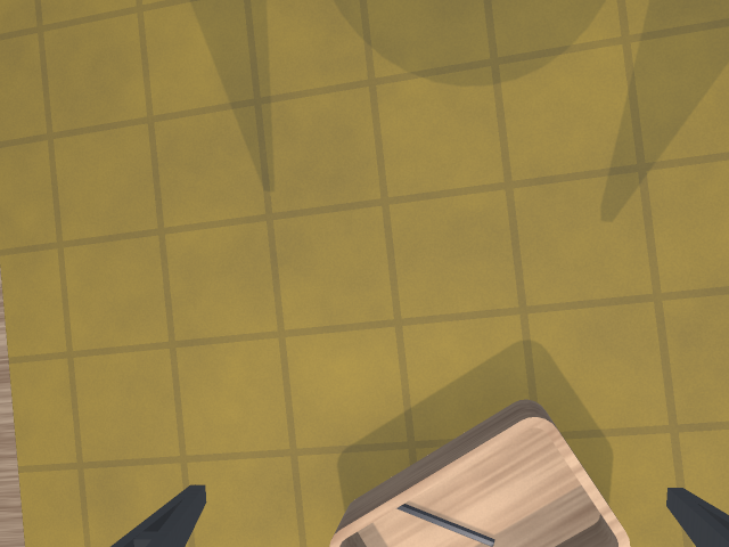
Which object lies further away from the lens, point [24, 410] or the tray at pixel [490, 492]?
point [24, 410]
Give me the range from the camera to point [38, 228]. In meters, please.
0.253 meters
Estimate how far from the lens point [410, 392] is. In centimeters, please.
22.3 centimeters
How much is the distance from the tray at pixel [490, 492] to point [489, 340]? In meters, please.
0.058 meters
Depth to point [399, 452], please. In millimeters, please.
224 millimeters
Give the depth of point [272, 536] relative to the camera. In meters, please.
0.232 meters
